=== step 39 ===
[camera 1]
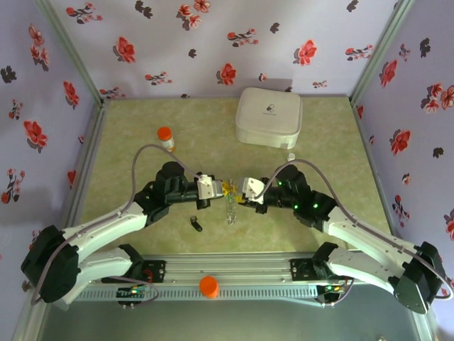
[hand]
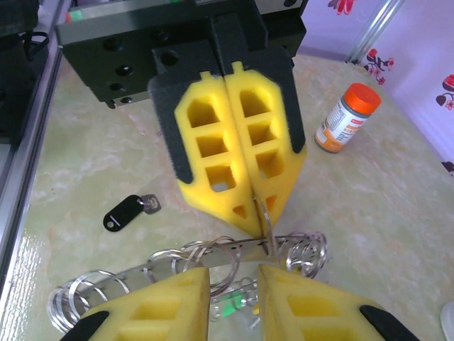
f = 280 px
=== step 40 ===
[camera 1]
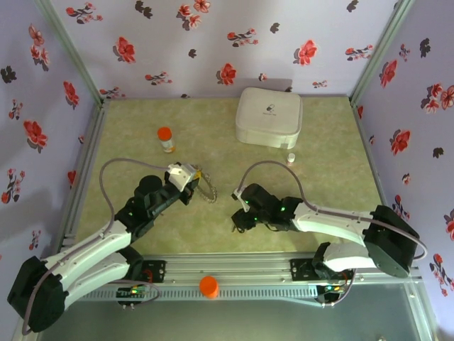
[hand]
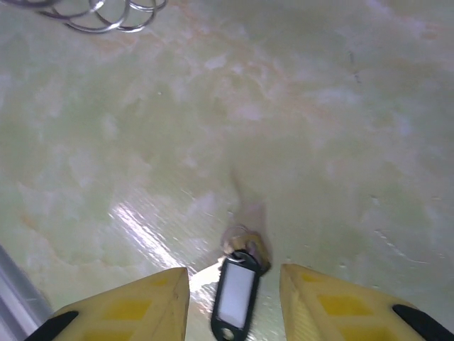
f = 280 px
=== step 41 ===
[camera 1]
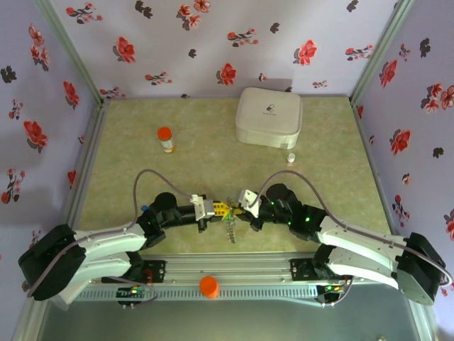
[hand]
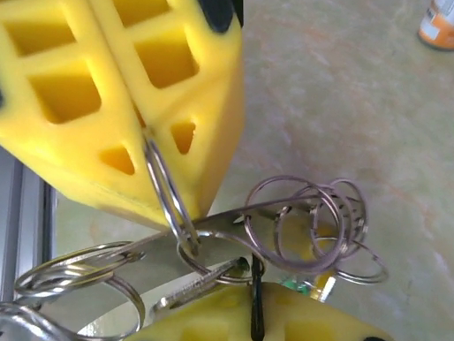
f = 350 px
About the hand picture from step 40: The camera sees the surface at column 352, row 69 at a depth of 5.8 in.
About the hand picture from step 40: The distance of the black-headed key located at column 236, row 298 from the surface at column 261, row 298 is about 0.5 in.
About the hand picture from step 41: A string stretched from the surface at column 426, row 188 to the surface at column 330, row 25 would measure 9.2 in.
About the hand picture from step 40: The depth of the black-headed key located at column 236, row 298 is 5.6 in.
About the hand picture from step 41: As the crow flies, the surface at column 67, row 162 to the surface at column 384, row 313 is 8.8 in.
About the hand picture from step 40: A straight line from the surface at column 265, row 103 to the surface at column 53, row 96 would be 5.8 in long.
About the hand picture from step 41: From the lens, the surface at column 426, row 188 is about 10.7 in away.
